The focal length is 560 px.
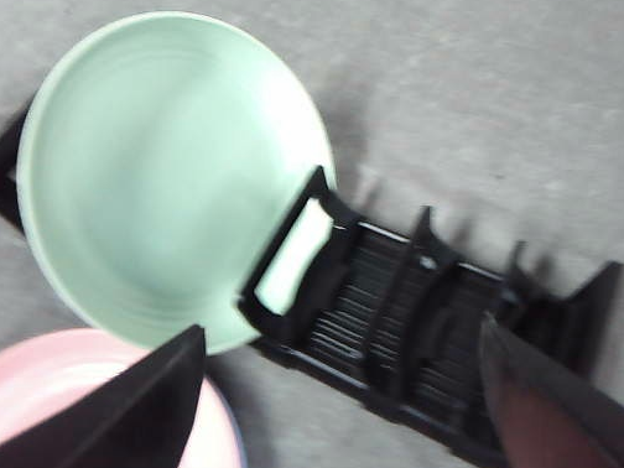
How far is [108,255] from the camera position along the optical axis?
32.0 centimetres

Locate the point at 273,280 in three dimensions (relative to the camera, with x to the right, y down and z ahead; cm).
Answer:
(-2.6, 3.1, 37.6)

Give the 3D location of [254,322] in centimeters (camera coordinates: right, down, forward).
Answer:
(-3.4, 5.3, 34.1)

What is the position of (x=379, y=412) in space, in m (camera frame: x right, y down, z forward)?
(0.042, 0.111, 0.352)

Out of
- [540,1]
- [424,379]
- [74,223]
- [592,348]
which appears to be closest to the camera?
[592,348]

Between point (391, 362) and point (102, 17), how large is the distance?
45.7 cm

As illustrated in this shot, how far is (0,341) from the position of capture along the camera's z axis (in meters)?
0.41

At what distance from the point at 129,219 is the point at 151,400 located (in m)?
0.25

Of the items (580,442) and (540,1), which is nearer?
(580,442)

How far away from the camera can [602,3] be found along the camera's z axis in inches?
19.74

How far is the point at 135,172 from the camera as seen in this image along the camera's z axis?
335 millimetres

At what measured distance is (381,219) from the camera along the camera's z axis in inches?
16.61

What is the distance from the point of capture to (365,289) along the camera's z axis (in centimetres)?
39.2

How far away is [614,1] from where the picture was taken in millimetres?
501

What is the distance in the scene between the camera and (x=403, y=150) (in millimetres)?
450

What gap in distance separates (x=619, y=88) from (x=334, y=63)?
0.24m

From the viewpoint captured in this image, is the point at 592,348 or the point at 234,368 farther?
the point at 234,368

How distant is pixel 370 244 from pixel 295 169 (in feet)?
0.25

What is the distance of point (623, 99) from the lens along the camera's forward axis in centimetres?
44.7

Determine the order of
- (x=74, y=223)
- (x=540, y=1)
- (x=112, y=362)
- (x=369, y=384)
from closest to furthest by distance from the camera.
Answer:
(x=74, y=223), (x=369, y=384), (x=112, y=362), (x=540, y=1)

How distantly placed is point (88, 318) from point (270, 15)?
36.8 centimetres

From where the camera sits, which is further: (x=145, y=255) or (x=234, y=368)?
(x=234, y=368)

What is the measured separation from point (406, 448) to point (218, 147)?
0.23 m
